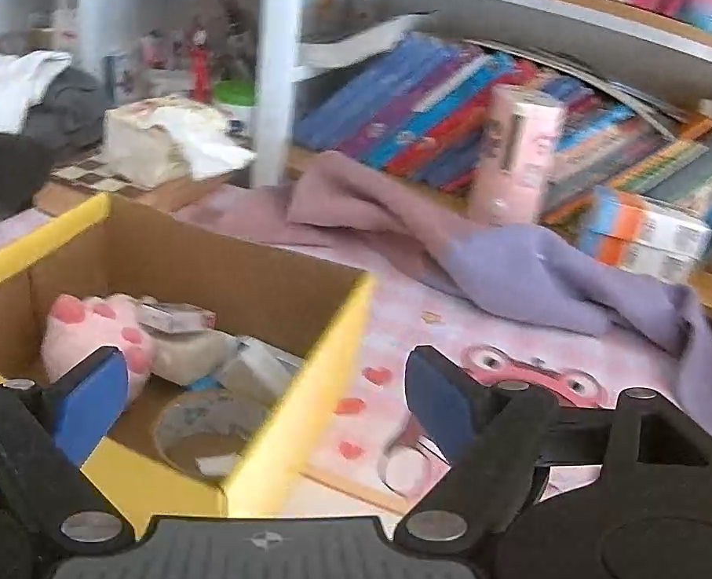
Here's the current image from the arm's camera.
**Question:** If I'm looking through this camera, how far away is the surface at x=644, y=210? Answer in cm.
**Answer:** 60.6 centimeters

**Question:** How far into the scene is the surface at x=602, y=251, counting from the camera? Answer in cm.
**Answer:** 64.6 centimeters

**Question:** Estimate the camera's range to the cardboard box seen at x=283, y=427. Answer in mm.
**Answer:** 306 millimeters

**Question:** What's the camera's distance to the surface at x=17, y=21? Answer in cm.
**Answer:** 105.3 centimeters

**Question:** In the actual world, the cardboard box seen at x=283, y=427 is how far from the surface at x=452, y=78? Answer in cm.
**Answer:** 53.1 centimeters

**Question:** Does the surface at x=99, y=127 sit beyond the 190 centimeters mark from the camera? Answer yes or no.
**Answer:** no

